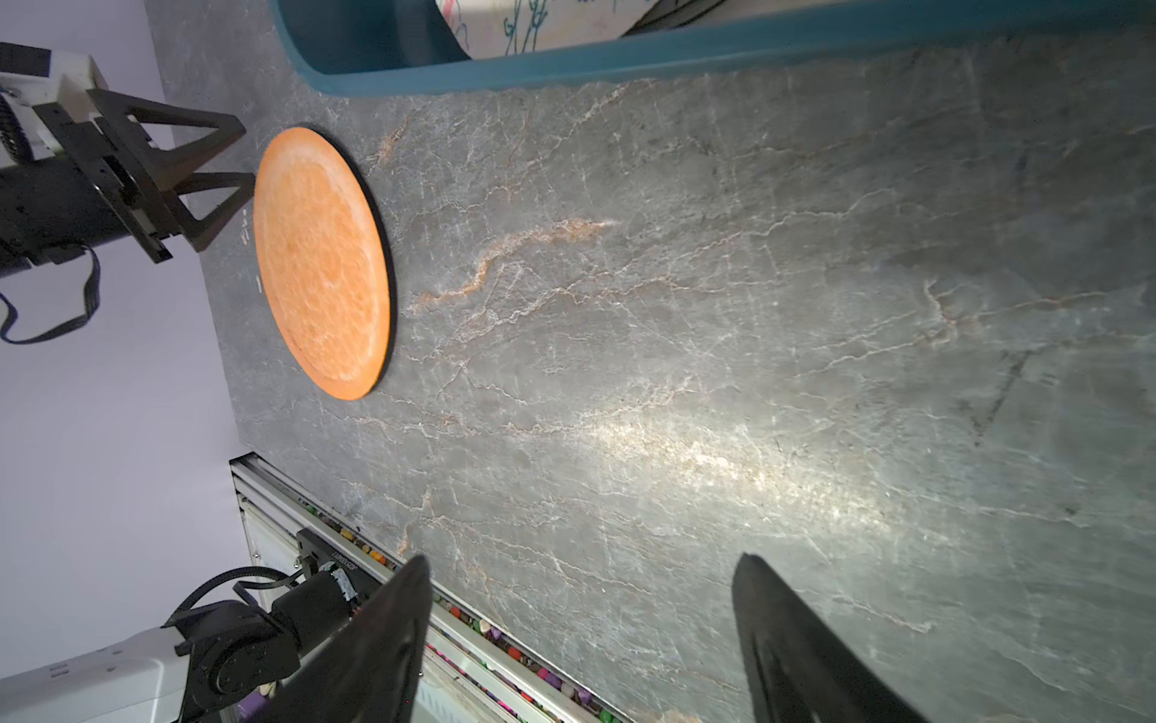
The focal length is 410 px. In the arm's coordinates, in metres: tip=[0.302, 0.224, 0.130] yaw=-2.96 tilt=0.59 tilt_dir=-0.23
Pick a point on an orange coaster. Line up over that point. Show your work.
Orange coaster: at (315, 227)
Where the gripper would land: (710, 416)
Error right in the image ≈ -0.327 m
Error up in the image ≈ 0.087 m
Image right, in the arm's axes = (cos(yaw), sin(yaw)) = (cos(-2.96), sin(-2.96)) = (-0.984, -0.181)
Image up, in the arm's axes = (-sin(yaw), cos(yaw)) = (0.181, -0.984)
Move = error right · image right + error up · image up = -0.327 · (-0.984, -0.181) + 0.087 · (0.181, -0.984) = (0.338, -0.026) m
New position = tip + move = (0.302, 0.224) + (0.338, -0.026) = (0.640, 0.198) m
Length of the move = √(0.338² + (-0.026)²) = 0.339 m
Already lined up (within 0.02 m)? 0.339 ≥ 0.02, so no
